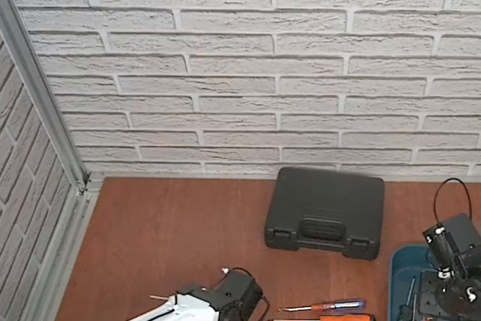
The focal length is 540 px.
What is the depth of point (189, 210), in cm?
116.9
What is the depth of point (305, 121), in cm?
114.8
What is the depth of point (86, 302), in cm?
102.7
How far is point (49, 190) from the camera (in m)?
1.147
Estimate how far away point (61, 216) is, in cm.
120.4
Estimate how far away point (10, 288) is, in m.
0.997
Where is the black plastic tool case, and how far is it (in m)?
(297, 195), 1.164 m
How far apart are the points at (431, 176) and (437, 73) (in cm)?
28.0
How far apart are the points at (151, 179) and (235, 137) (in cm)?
23.4
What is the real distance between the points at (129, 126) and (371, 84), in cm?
52.9
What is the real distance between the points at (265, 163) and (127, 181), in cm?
32.8
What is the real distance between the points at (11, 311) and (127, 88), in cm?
48.7
